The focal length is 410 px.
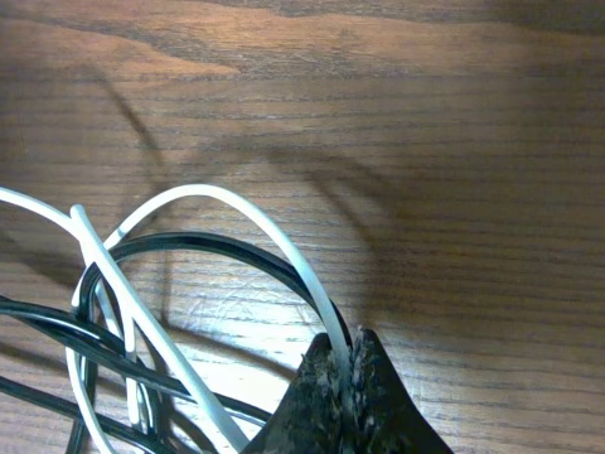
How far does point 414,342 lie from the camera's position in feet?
0.423

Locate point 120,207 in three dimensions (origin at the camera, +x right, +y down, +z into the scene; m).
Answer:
(-0.064, -0.007, 0.151)

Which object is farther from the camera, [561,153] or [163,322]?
[163,322]

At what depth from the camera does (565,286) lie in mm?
119

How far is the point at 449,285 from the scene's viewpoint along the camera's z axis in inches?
4.99

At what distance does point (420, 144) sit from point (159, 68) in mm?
95

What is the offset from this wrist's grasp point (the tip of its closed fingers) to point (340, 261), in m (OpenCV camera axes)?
(0.005, -0.023, 0.039)

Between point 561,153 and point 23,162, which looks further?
point 23,162

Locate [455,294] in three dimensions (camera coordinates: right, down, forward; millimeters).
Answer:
(49, 21, 126)

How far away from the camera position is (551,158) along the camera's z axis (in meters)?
0.120

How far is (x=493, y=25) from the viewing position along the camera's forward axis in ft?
0.407

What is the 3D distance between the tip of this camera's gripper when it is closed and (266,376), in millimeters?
51

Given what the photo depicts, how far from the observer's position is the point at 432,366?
0.419 ft

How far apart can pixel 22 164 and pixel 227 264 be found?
8.8 cm

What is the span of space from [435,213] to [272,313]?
63mm

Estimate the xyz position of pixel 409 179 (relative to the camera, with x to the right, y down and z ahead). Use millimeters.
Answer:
(35, -15, 129)

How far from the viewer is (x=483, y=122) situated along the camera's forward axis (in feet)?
0.409

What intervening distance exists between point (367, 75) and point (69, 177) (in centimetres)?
11.3

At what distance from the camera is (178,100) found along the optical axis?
146 mm

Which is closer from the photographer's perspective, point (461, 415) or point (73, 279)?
point (461, 415)

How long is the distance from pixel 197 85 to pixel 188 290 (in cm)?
7.1

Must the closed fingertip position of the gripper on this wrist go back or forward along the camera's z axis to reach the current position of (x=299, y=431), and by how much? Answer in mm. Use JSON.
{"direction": "back", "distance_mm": 40}

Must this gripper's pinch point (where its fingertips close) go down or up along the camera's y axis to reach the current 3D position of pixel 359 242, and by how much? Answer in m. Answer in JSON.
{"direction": "up", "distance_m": 0.029}

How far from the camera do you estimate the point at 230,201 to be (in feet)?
0.458

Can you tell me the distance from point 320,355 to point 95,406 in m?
0.111
